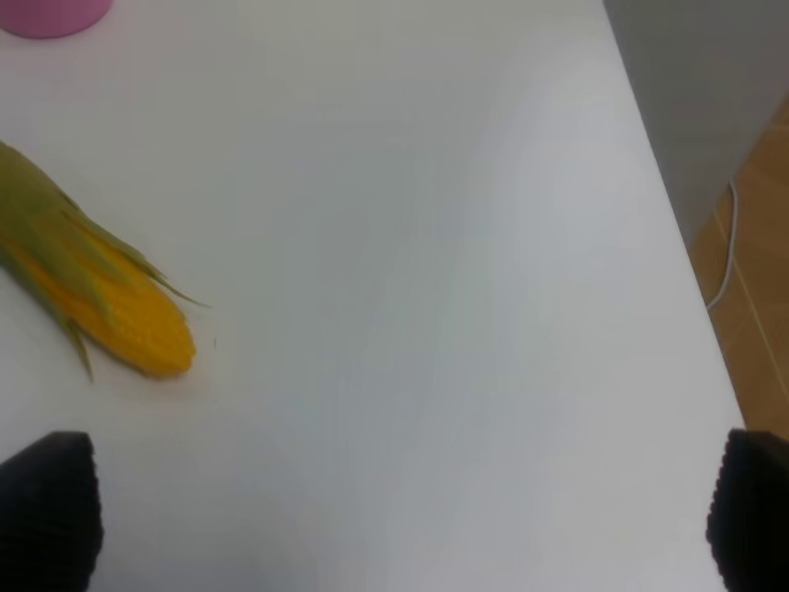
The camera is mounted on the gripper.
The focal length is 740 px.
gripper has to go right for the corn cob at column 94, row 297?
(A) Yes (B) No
(B)
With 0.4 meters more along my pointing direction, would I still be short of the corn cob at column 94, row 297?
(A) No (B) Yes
(A)
